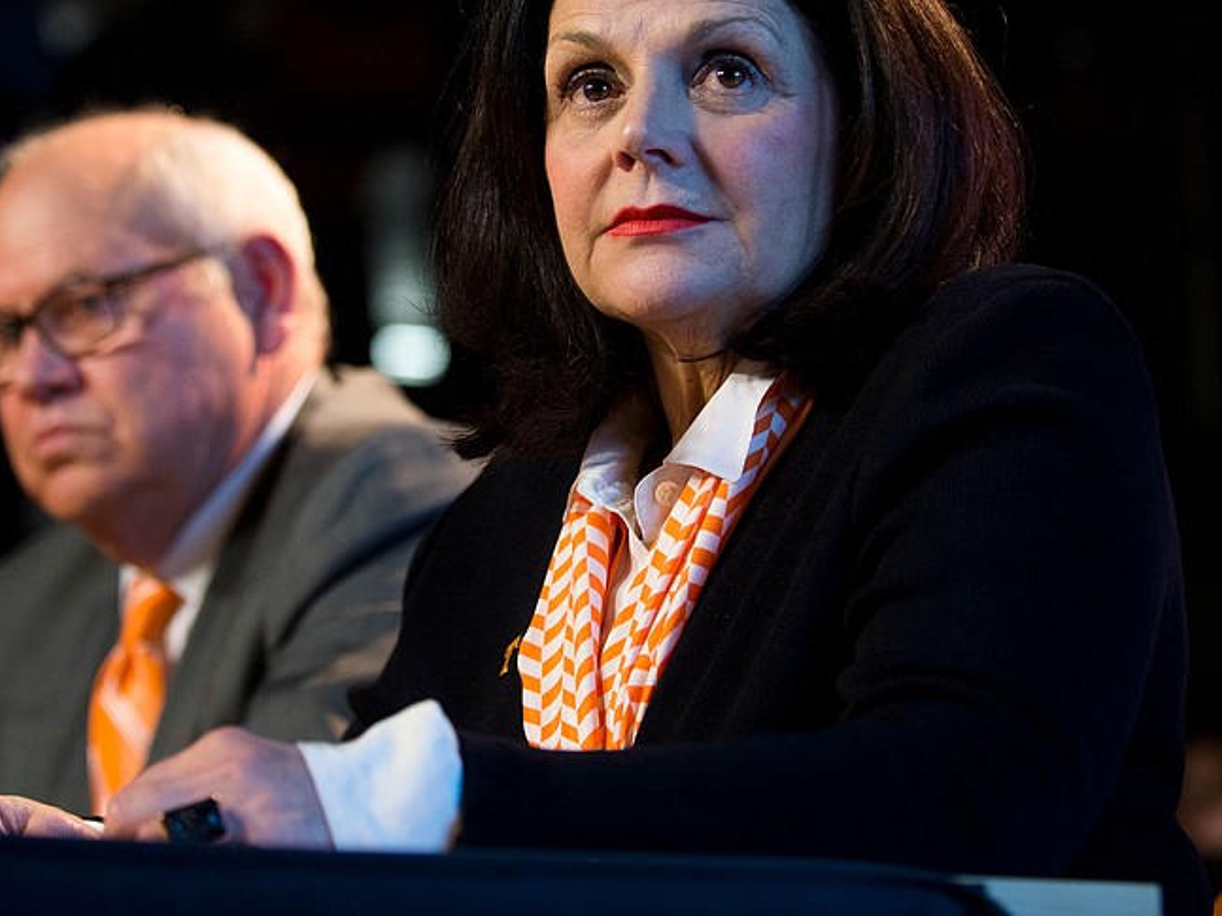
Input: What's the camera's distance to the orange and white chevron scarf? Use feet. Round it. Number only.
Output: 6
